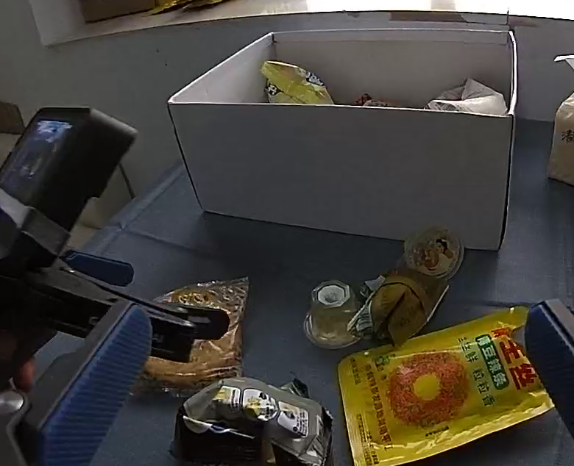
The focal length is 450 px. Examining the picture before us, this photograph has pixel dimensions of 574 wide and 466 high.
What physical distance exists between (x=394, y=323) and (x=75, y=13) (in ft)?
3.282

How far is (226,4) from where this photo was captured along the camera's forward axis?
27.51 inches

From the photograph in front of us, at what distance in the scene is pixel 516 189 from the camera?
15.18 inches

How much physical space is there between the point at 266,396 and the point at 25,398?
6.00 inches

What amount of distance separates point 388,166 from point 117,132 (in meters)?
0.202

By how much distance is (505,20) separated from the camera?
0.425m

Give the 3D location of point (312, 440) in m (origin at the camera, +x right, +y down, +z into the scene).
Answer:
(0.010, 0.101, 0.203)

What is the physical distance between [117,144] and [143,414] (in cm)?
18.9

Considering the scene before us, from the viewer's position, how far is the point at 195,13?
2.221ft

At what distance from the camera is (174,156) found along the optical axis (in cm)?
84.4

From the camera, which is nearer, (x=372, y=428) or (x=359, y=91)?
(x=372, y=428)

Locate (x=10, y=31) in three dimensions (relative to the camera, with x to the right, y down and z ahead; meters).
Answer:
(-0.687, -0.456, 0.867)

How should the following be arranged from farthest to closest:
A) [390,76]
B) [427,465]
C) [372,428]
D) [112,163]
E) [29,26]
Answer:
[29,26], [390,76], [372,428], [427,465], [112,163]

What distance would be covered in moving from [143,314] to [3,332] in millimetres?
107

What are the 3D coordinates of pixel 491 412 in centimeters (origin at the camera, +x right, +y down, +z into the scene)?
(11.2, 10.6, 22.5)

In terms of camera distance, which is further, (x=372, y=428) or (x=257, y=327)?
(x=257, y=327)

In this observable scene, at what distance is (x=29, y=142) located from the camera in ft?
0.695

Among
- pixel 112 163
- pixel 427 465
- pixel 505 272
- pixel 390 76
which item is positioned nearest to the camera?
pixel 112 163

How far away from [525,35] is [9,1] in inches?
41.07

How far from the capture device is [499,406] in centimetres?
22.4

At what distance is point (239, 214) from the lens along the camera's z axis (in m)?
0.437

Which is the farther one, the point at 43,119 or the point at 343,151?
the point at 343,151

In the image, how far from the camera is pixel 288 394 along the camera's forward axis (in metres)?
0.224
